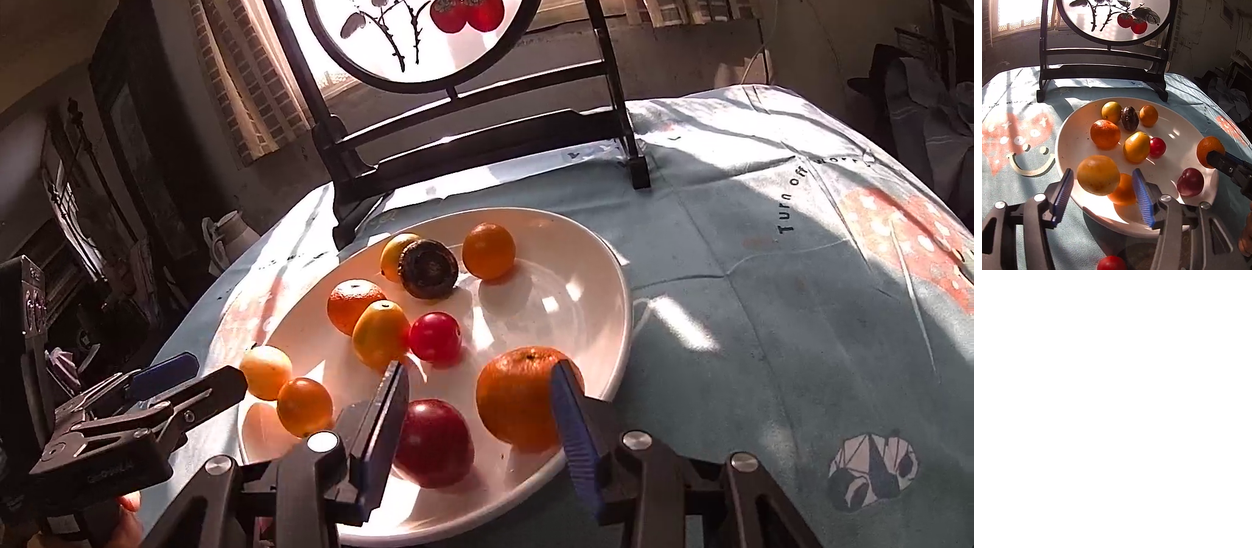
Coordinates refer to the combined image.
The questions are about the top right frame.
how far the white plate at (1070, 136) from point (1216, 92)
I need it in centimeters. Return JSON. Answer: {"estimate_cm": 116.3}
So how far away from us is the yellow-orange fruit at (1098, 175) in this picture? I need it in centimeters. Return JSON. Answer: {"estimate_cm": 9.6}
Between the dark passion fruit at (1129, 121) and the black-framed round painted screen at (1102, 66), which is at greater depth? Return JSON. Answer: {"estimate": "black-framed round painted screen"}
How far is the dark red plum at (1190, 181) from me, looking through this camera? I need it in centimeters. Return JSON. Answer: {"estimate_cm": 15.2}
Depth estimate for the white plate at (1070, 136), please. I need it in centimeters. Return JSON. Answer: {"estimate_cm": 19.4}
